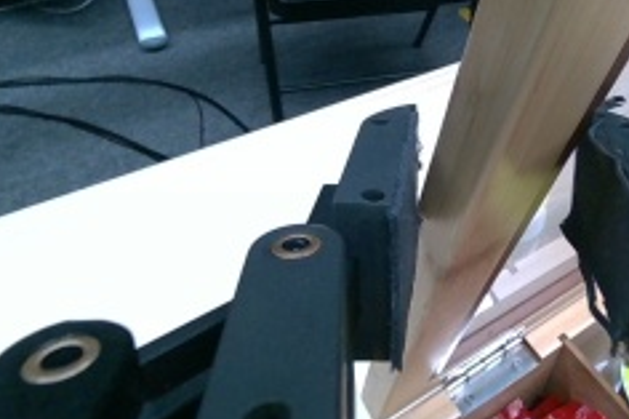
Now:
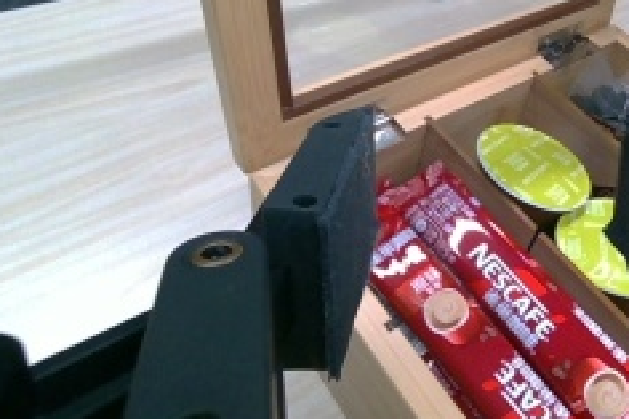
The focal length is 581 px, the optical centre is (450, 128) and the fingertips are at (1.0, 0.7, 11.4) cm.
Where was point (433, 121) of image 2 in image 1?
[568, 340]
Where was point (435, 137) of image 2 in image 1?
[571, 360]
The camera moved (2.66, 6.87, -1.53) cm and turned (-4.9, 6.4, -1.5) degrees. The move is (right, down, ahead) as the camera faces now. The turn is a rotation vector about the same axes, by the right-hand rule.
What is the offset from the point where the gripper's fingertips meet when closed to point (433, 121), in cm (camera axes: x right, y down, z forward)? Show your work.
Same point in image 1: (568, 340)
Lens distortion: small
Without the rotation = (568, 340) rotated by (4.9, -6.4, 1.5) degrees = (495, 284)
Parallax in y = 284 − 121 = 163 px
Pixels from centre = 284 − 128 = 156 px
Depth = (focal length × move down − pixels from centre × move ahead) ÷ parallax = (581 × 6.87 − 156 × (-1.53)) ÷ 163 = (3991.47 − (-238.68)) ÷ 163 = 4230.15 ÷ 163 = 26.0 cm
Right of the camera = (x − centre x) × depth ÷ focal length = (433 − 450) × 26.0 ÷ 581 = -0.8 cm
Down from the camera = (y − centre y) × depth ÷ focal length = (121 − 128) × 26.0 ÷ 581 = -0.3 cm
Offset = (right, down, depth) − fingertips = (-0.8, -0.3, 26.0) − (1.0, 0.7, 11.4) = (-1.8, -1.0, 14.6) cm
Between the fingers? no
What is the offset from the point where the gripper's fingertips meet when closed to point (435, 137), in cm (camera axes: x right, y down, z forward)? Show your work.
Same point in image 1: (571, 360)
Lens distortion: small
Without the rotation = (571, 360) rotated by (4.9, -6.4, 1.5) degrees = (497, 303)
Parallax in y = 303 − 137 = 166 px
Pixels from centre = 303 − 128 = 175 px
Depth = (focal length × move down − pixels from centre × move ahead) ÷ parallax = (581 × 6.87 − 175 × (-1.53)) ÷ 166 = (3991.47 − (-267.75)) ÷ 166 = 4259.22 ÷ 166 = 25.7 cm
Right of the camera = (x − centre x) × depth ÷ focal length = (435 − 450) × 25.7 ÷ 581 = -0.7 cm
Down from the camera = (y − centre y) × depth ÷ focal length = (137 − 128) × 25.7 ÷ 581 = 0.4 cm
Offset = (right, down, depth) − fingertips = (-0.7, 0.4, 25.7) − (1.0, 0.7, 11.4) = (-1.7, -0.3, 14.3) cm
Between the fingers? no
